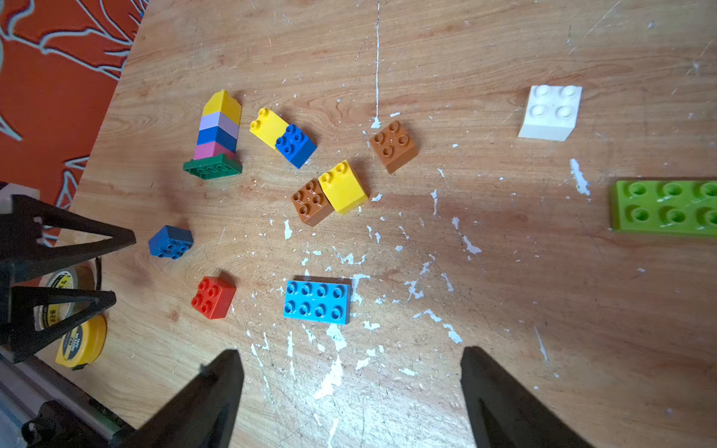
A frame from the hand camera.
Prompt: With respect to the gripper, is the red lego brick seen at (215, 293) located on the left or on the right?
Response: left

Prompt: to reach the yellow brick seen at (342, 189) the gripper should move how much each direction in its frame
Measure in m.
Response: left 0.010, up 0.007 and forward 0.156

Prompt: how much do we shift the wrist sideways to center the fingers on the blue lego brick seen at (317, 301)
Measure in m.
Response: left 0.032

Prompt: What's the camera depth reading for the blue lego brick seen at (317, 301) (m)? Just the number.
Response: 0.229

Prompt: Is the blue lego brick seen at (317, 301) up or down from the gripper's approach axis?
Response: down

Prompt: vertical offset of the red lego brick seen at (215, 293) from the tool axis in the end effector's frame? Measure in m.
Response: down 0.091

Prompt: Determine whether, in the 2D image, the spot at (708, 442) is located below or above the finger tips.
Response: below

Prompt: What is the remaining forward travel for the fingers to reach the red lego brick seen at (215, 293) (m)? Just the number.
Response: 0.135

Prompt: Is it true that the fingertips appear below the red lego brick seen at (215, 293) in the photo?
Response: yes

